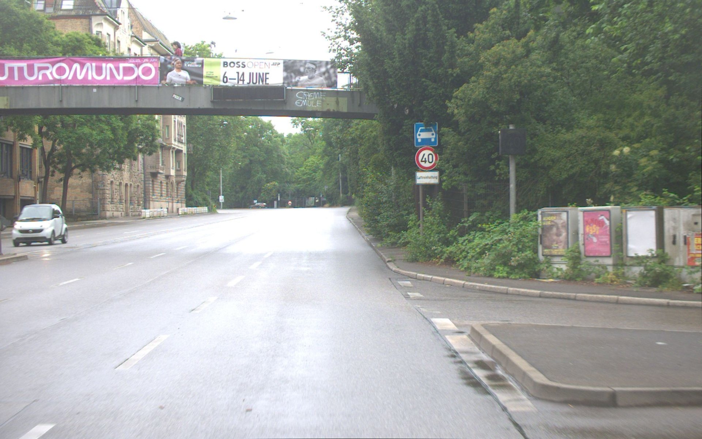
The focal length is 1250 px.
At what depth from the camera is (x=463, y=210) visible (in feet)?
115

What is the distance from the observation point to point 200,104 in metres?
42.3

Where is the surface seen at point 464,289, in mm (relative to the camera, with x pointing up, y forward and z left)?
(-1390, 23453, -2161)

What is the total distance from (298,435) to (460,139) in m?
21.7

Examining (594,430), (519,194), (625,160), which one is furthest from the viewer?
(519,194)

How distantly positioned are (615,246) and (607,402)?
14.8 meters

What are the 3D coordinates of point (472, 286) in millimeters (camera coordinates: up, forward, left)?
(-1366, 24081, -2383)

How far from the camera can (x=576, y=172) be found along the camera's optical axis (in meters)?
28.2

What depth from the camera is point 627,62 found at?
103ft

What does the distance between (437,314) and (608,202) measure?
12597 millimetres

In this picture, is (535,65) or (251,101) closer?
(535,65)

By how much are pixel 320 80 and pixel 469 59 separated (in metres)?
12.6

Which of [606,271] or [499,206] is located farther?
[499,206]

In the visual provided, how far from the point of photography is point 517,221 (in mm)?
29199

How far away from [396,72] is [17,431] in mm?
24691

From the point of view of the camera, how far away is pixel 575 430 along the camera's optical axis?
8.84 metres

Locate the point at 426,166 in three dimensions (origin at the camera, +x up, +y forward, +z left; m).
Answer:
(1.20, 31.18, -1.95)

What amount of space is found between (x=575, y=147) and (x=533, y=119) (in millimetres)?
1443

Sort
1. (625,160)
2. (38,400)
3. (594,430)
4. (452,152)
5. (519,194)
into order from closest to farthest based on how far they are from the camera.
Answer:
1. (594,430)
2. (38,400)
3. (625,160)
4. (452,152)
5. (519,194)

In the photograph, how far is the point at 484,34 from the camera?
29.9 m

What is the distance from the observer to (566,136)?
30.0m

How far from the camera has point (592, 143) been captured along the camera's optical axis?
28373 mm

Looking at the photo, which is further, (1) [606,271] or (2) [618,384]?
(1) [606,271]
